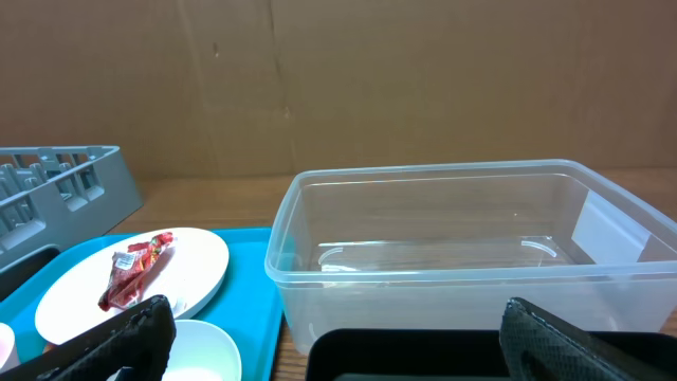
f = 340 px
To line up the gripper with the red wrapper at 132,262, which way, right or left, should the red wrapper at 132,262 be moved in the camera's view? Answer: Right
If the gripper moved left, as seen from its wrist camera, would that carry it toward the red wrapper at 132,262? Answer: Yes
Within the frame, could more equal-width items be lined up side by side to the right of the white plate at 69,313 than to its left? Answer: Yes
